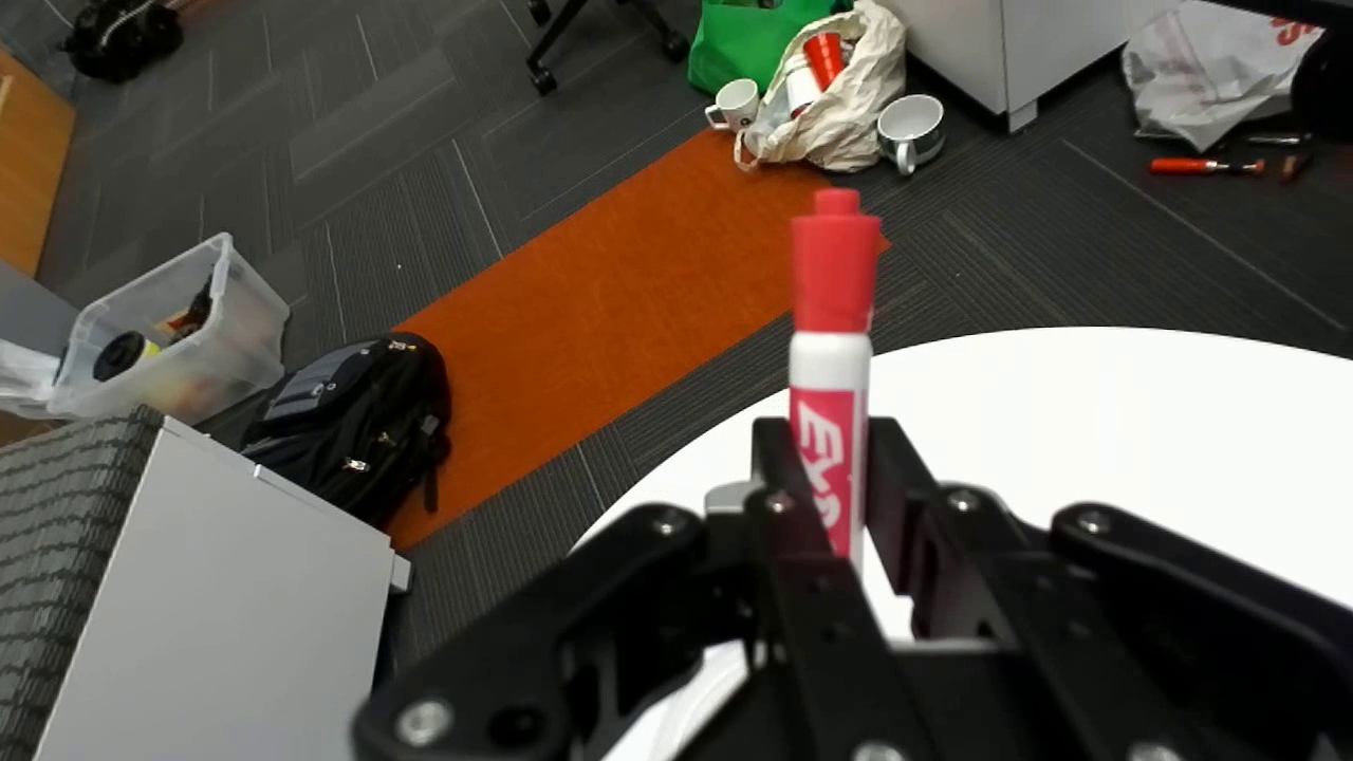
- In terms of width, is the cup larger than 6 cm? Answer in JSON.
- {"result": true}
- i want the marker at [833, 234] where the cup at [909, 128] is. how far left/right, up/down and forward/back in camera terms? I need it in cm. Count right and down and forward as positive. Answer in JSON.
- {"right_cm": 38.7, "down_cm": -43.9, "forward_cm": 127.8}
